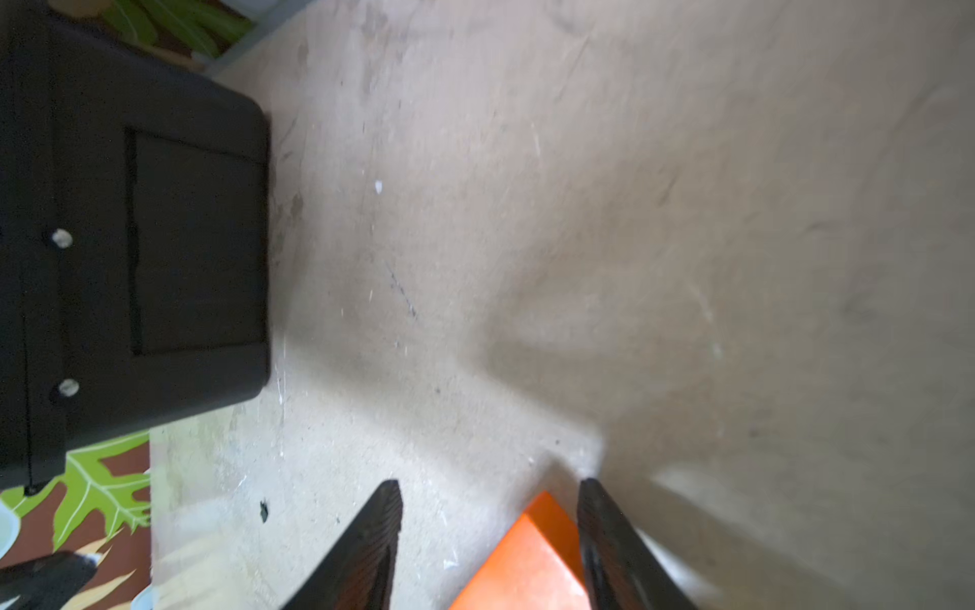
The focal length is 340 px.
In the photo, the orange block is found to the right of the gripper.
